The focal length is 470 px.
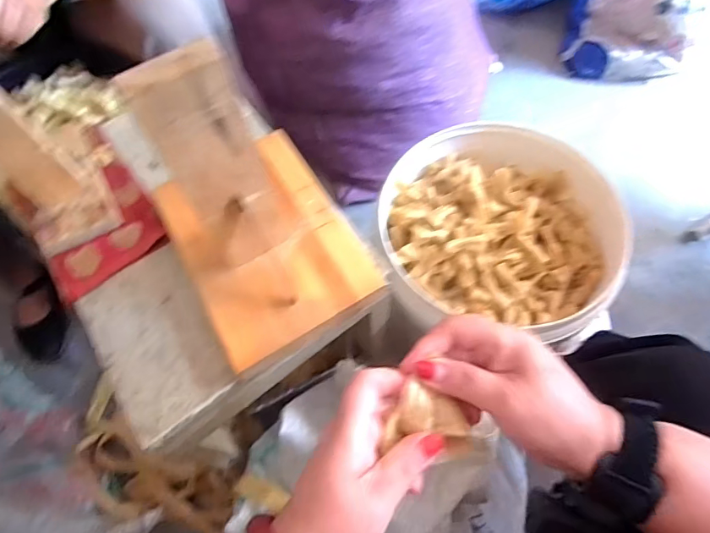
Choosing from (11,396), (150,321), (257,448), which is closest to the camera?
(150,321)

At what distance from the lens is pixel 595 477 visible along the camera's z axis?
277 millimetres

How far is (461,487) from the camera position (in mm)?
460

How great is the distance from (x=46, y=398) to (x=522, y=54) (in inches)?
50.24

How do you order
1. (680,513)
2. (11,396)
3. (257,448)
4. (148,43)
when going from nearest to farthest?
(680,513)
(257,448)
(148,43)
(11,396)

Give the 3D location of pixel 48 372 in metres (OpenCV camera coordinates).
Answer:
(-0.569, 0.197, 0.877)

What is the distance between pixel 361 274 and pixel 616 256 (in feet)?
1.118

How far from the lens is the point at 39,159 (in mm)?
424

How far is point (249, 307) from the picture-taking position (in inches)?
15.51

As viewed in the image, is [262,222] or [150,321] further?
[150,321]

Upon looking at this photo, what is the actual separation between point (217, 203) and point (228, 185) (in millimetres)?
17

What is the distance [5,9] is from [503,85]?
102.1 cm

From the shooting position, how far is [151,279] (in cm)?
44.4

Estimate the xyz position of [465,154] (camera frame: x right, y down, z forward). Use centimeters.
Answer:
(15.7, -15.9, 67.2)

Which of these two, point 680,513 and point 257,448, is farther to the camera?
point 257,448

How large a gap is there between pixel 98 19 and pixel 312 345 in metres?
0.609

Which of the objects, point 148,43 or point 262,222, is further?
point 148,43

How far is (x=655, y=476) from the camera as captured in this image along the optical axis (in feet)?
0.865

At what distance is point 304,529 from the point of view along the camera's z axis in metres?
0.261

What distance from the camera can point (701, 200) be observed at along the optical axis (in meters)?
1.066

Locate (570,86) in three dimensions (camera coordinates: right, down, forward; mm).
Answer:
(521, -435, 1144)

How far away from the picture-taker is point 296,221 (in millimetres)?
439

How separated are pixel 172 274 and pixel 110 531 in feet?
1.524
